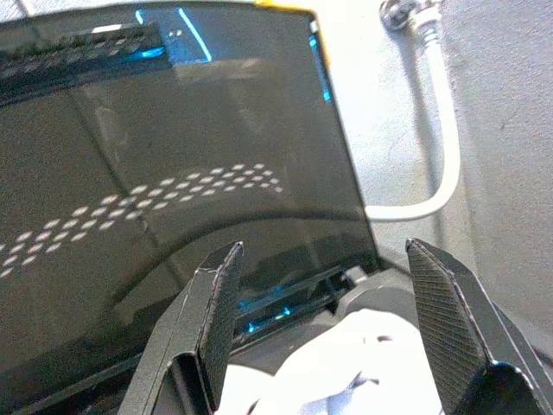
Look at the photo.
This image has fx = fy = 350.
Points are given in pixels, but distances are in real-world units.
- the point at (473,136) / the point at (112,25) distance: 60.4 cm
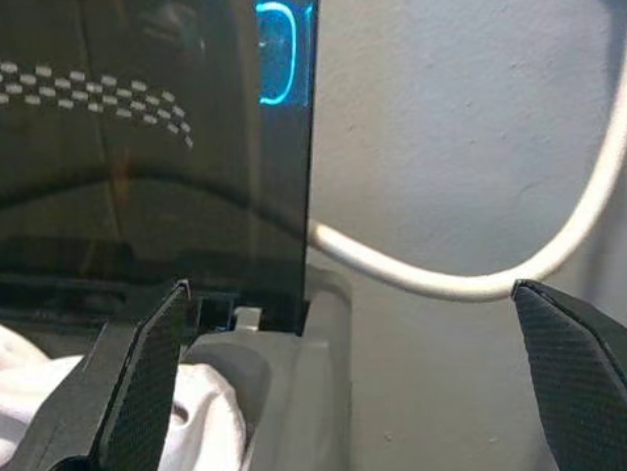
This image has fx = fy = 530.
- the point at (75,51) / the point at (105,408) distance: 30.1 cm
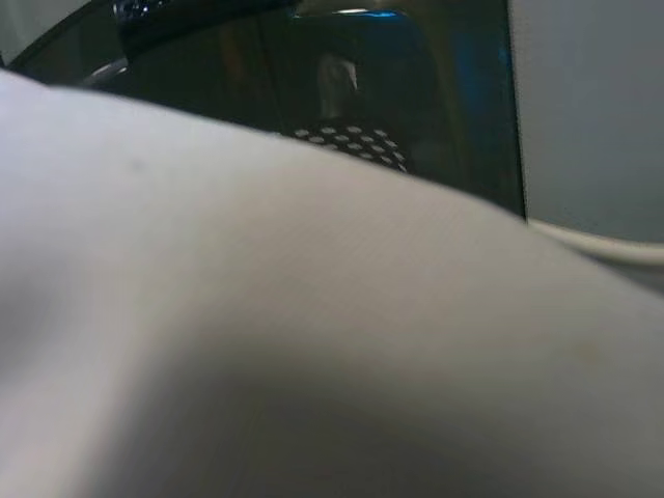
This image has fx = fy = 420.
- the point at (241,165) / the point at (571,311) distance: 6.5 cm
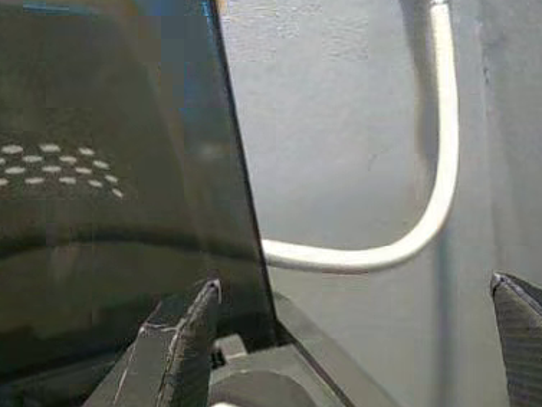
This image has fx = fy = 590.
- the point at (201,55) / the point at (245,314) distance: 16.4 cm
